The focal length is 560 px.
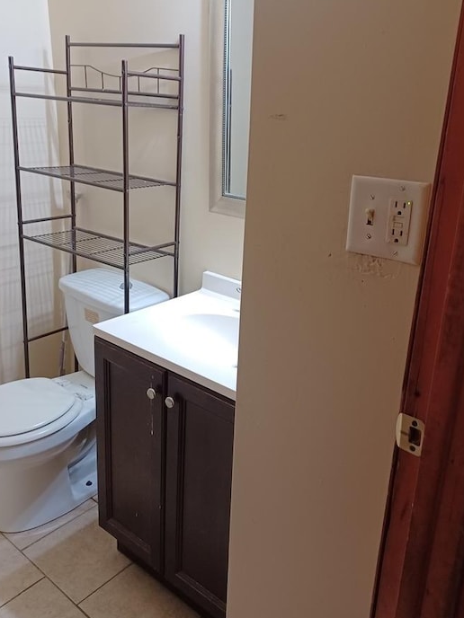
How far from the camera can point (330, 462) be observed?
94 cm

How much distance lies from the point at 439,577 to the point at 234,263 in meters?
1.26

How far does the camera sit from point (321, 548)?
3.26 feet

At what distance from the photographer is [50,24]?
7.03 ft

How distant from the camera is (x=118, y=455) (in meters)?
1.69

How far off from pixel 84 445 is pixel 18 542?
0.41 metres

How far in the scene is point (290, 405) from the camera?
964 mm

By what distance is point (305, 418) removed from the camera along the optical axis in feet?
3.12

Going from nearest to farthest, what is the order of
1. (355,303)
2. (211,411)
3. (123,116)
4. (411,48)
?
(411,48) → (355,303) → (211,411) → (123,116)

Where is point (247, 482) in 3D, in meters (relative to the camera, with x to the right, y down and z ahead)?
(0.03, 0.33, 1.07)

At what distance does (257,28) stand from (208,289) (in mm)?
1146

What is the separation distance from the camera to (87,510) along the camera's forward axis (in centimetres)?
210

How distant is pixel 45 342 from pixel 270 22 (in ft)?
6.54

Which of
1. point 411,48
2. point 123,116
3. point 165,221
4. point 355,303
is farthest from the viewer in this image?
point 165,221

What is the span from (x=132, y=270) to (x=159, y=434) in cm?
84

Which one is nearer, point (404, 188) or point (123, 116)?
point (404, 188)

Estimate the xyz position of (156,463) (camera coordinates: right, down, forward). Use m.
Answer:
(-0.20, 0.42, 1.55)

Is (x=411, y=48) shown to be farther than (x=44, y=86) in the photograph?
No

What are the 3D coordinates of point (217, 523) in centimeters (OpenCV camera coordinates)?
(-4, 54, 145)

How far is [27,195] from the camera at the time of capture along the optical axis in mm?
2289

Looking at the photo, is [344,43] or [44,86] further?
[44,86]

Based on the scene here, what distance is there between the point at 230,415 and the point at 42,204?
1468mm

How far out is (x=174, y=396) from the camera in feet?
4.72
